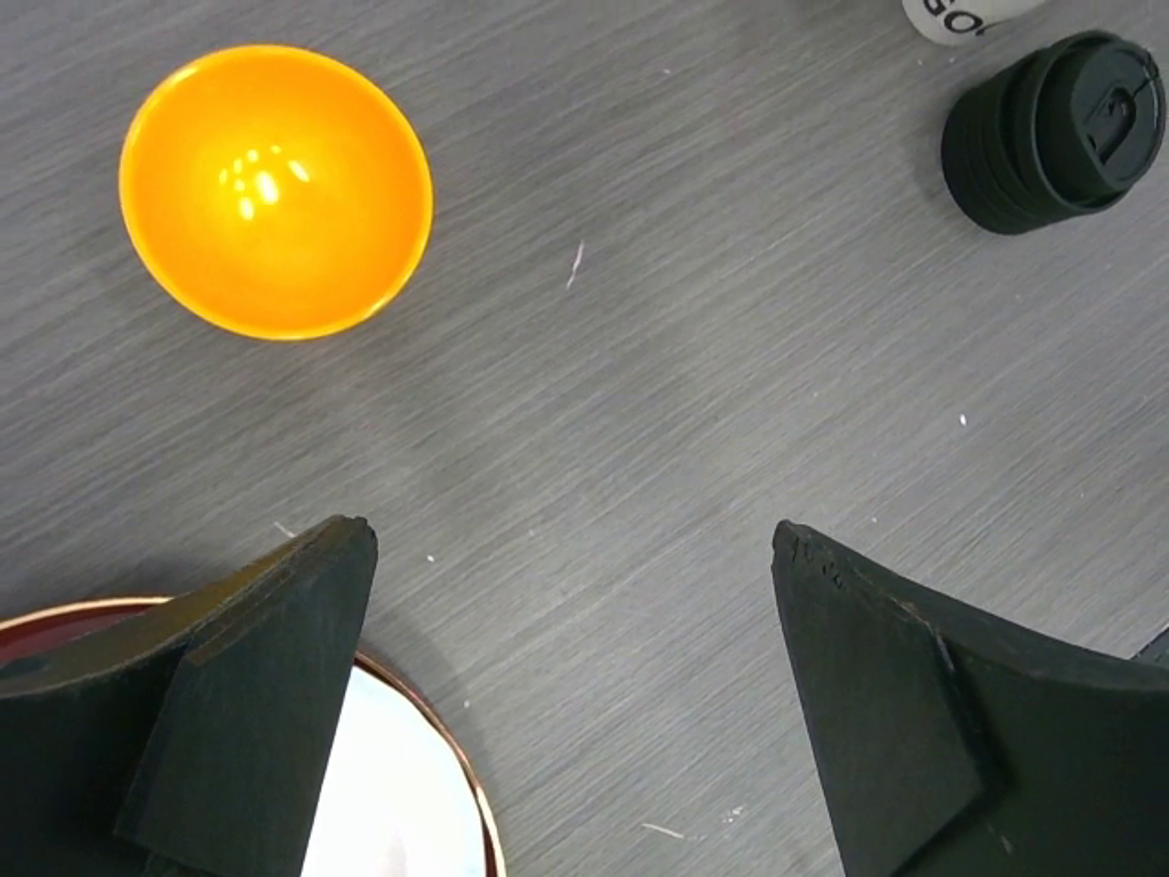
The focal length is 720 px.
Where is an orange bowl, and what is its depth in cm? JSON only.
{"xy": [278, 196], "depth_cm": 30.6}
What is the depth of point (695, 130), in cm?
37.0
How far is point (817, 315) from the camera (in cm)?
38.8
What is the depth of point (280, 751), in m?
0.104
